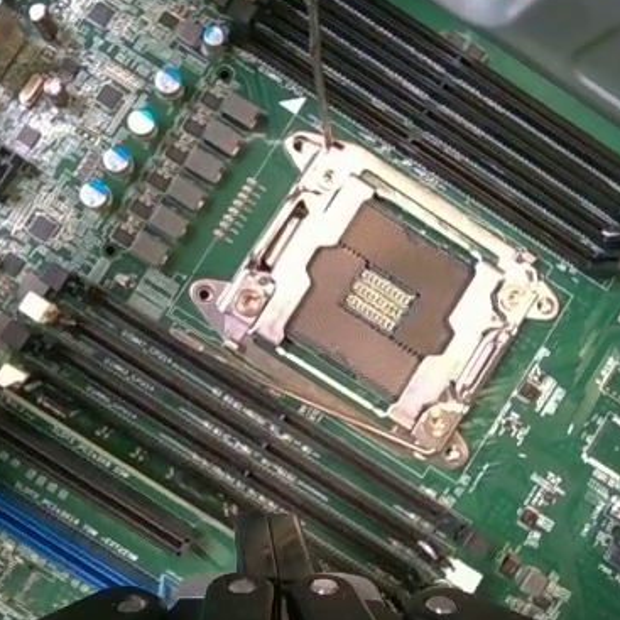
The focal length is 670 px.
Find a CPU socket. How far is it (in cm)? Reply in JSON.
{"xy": [375, 304], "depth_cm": 21.2}
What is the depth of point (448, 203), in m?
0.215
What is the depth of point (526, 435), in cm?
21.3
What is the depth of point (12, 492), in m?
0.207
